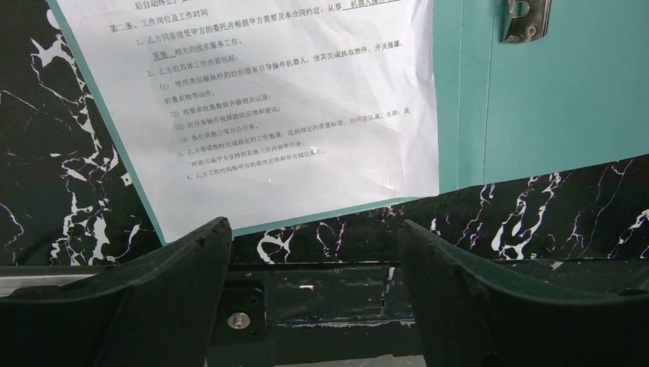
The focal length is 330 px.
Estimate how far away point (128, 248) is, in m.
0.250
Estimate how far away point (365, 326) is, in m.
0.322
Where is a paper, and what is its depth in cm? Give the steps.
Location: (264, 95)
Opposite edges: (106, 121), (436, 121)
Size in the image = 436 − 106 = 330 px
Physical size ≈ 21.9 cm
Depth = focal length × physical size ÷ size in the image = 330 × 21.9 ÷ 330 = 21.9 cm
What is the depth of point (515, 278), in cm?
8.4
